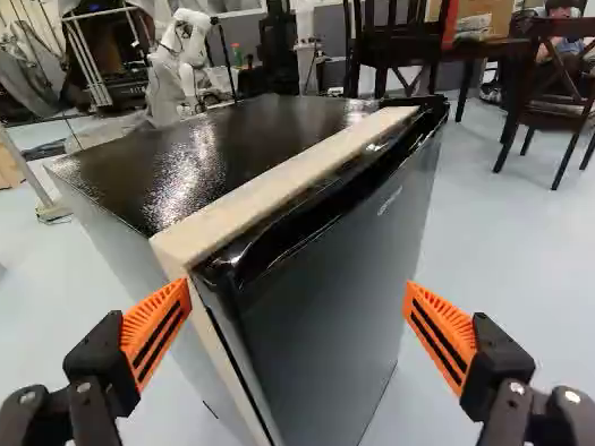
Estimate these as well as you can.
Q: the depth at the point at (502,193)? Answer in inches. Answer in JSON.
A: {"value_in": 65.3}
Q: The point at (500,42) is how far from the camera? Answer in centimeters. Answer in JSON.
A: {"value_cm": 179.8}
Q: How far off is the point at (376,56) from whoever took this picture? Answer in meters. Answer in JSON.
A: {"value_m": 1.894}
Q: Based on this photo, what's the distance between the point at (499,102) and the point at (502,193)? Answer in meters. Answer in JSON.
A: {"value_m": 2.213}
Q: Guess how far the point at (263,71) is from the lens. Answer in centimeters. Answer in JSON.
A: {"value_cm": 259.0}
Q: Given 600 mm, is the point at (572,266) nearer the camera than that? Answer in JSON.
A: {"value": false}
